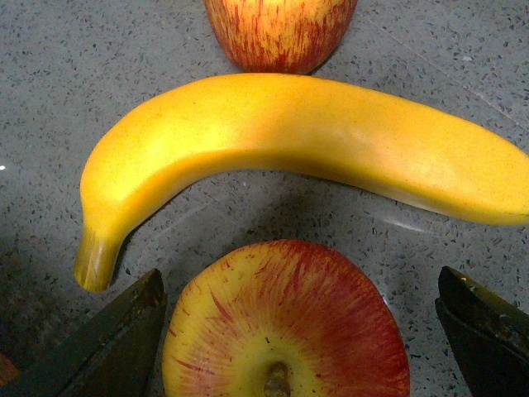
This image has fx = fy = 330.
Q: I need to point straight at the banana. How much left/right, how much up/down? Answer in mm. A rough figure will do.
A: Jog 37 mm to the right and 28 mm up.
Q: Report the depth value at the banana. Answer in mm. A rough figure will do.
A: It's roughly 118 mm from the lens.
